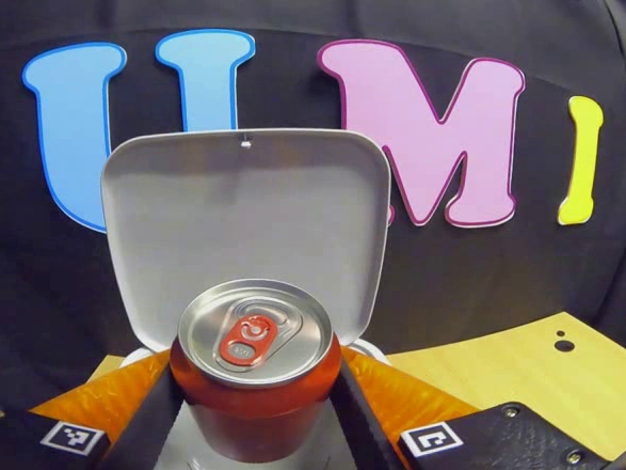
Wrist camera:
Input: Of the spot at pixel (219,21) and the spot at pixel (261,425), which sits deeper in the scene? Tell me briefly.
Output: The spot at pixel (219,21) is the farther one.
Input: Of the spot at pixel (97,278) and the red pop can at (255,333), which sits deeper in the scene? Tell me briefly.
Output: The spot at pixel (97,278) is the farther one.
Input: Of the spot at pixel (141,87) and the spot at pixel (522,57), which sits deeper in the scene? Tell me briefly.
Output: The spot at pixel (522,57) is the farther one.
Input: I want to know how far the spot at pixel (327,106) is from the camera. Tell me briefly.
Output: That's 41.1 centimetres.
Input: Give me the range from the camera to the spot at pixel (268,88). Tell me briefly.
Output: That's 38.5 centimetres.
